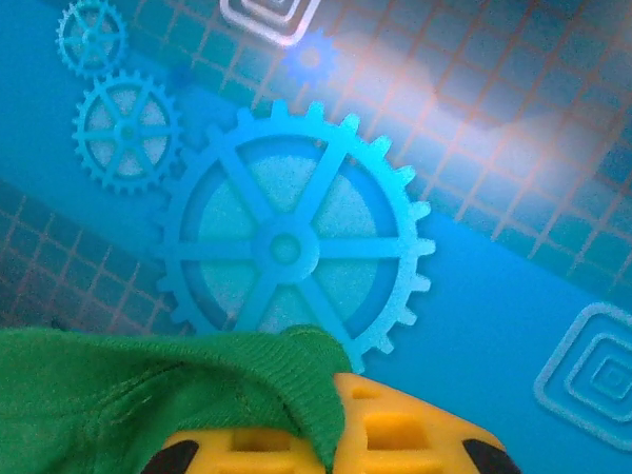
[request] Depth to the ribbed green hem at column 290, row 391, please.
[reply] approximately 69 mm
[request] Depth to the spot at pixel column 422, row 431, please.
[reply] approximately 66 mm
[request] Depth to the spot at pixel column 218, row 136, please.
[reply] approximately 416 mm
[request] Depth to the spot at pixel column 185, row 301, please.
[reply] approximately 435 mm
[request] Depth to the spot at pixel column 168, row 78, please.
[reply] approximately 418 mm
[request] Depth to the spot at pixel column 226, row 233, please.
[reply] approximately 422 mm
